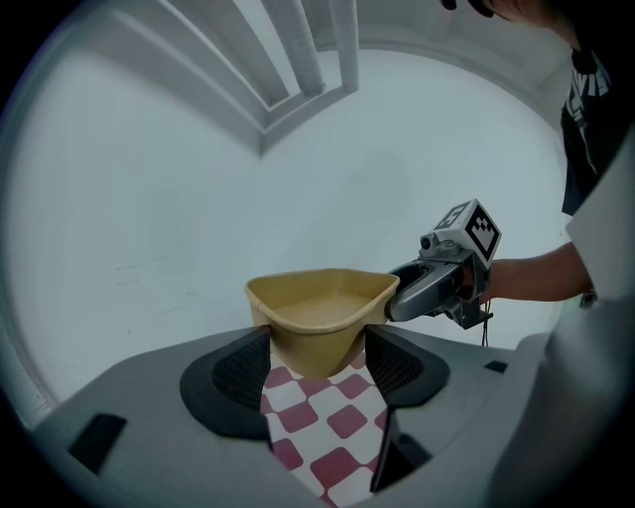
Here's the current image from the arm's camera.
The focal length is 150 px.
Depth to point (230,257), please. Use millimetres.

approximately 630 millimetres

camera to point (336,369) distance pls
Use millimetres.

approximately 86 millimetres

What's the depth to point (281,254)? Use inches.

approximately 30.3 inches

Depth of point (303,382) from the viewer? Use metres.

approximately 0.350 metres

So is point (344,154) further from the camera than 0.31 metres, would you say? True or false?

true

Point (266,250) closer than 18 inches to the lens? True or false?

false

